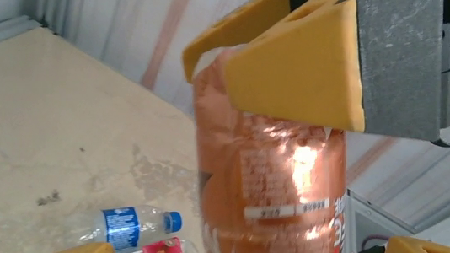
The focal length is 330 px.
Operator: Confirm or deny: the blue label at x=121, y=219 is wider than 1 inch. Answer yes or no.
Robot: yes
Operator: Need depth of the blue cap from the camera. Report lengths in inches. Answer in a sentence.
Robot: The z-distance from the camera to the blue cap is 18.8 inches.
